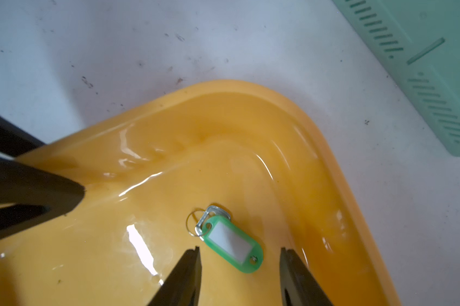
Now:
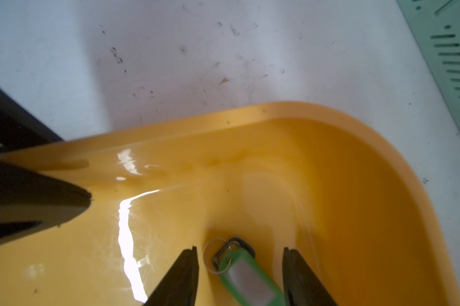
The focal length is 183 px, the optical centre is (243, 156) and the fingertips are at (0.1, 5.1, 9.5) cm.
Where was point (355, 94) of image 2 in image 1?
[292, 64]
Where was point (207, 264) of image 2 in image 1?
[193, 232]
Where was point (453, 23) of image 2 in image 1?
out of view
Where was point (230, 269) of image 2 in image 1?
[212, 232]
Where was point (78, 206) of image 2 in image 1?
[75, 194]
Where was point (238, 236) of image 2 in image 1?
[216, 206]
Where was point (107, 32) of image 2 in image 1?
[76, 66]
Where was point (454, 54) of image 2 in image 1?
[365, 9]
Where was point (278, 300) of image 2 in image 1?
[256, 250]
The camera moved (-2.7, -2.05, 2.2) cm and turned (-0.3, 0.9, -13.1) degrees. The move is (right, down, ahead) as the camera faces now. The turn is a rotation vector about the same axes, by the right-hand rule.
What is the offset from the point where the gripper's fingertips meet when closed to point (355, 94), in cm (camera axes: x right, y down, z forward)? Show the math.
Match in image 1: (292, 64)
Lens distortion: small
With the camera's turn undone = (292, 64) rotated by (0.3, -0.9, 13.1) degrees = (309, 76)
Parallax in x = 309 − 355 = -46 px
Pixels from centre = 309 − 243 = 66 px
Depth = (focal length × move right − pixels from centre × move ahead) ÷ parallax = (183 × (-2.7) − 66 × 2.2) ÷ (-46) = (-494.1 − 145.2) ÷ (-46) = -639.3 ÷ (-46) = 13.9 cm
Right of the camera ≈ 8.5 cm
Down from the camera ≈ -4.4 cm
From the fingertips = (right, down, depth) − fingertips = (8.5, -4.4, 13.9) − (0.1, 5.1, 9.5) = (8.4, -9.5, 4.4) cm
If I closed now, would that point be between the fingertips? no
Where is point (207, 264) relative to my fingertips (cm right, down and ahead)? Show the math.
Match in image 1: (193, 232)
Lens distortion: small
With the camera's turn undone = (193, 232) rotated by (0.3, -0.9, 13.1) degrees = (174, 218)
Parallax in y = 218 − 264 = -46 px
Pixels from centre = 218 − 156 = 62 px
Depth = (focal length × move down − pixels from centre × move ahead) ÷ parallax = (183 × (-2.05) − 62 × 2.2) ÷ (-46) = (-375.15 − 136.4) ÷ (-46) = -511.55 ÷ (-46) = 11.1 cm
Right of the camera ≈ -2.2 cm
Down from the camera ≈ 6.1 cm
From the fingertips = (right, down, depth) − fingertips = (-2.2, 6.1, 11.1) − (0.1, 5.1, 9.5) = (-2.3, 1.0, 1.6) cm
If I closed now, would that point be between the fingertips? maybe
